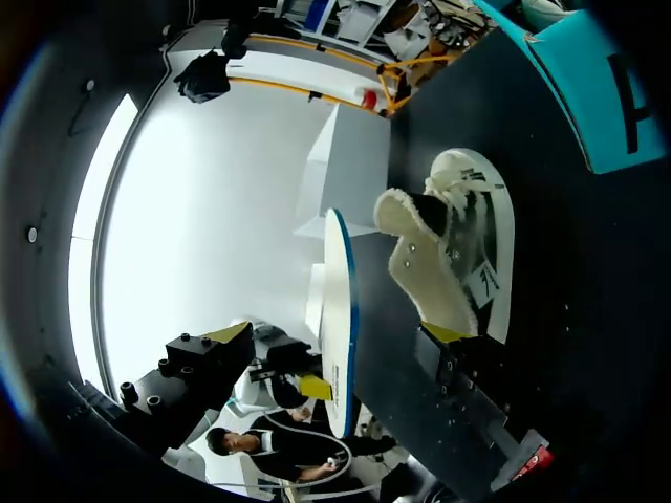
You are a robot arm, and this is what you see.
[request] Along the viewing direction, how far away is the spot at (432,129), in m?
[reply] 0.329
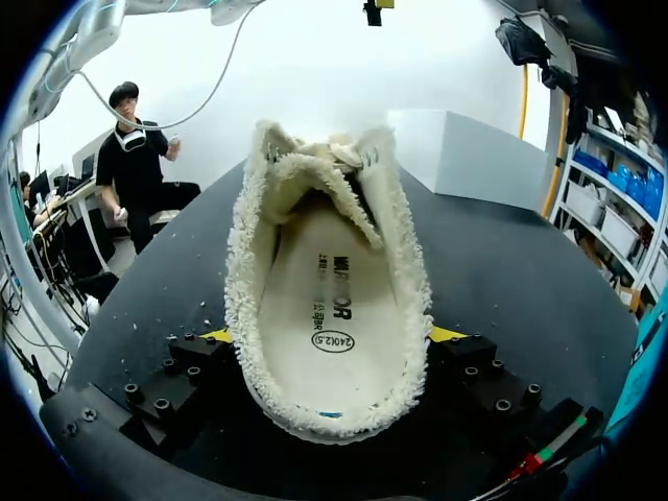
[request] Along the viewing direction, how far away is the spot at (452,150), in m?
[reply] 0.290
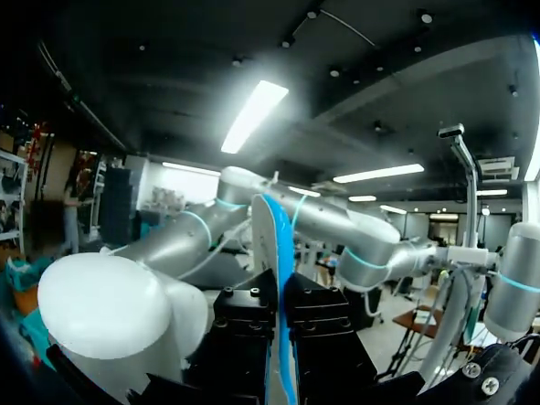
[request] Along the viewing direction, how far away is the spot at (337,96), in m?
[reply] 2.077
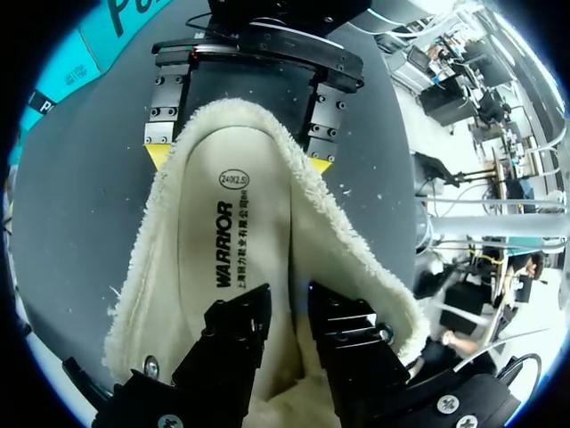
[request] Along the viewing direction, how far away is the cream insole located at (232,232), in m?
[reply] 0.106
